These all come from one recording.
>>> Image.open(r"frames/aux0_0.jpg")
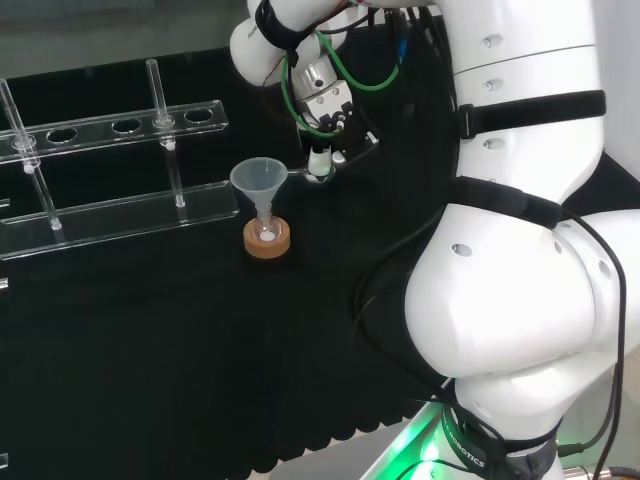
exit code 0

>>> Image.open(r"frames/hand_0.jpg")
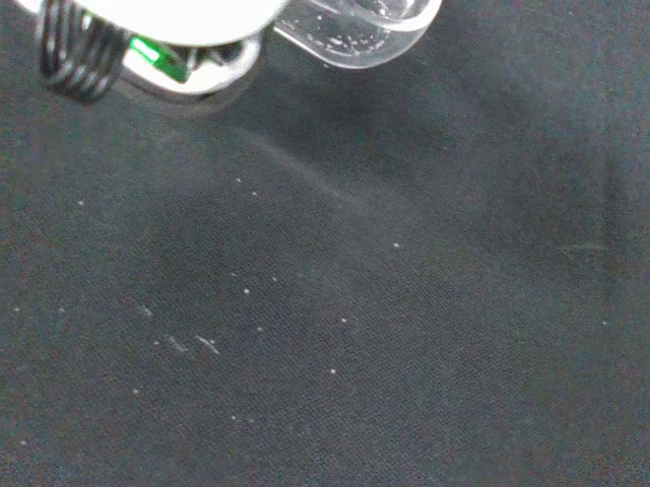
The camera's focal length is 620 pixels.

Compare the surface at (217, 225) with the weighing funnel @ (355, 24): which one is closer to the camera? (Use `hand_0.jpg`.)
surface at (217, 225)
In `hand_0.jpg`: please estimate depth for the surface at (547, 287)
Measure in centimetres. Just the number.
16.0
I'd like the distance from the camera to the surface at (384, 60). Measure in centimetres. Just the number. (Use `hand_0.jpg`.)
16.8
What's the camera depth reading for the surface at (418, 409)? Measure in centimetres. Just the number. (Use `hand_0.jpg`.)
14.0
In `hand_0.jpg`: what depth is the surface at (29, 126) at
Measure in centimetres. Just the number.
13.7
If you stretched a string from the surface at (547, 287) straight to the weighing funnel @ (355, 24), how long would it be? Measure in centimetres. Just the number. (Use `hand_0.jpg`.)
8.5
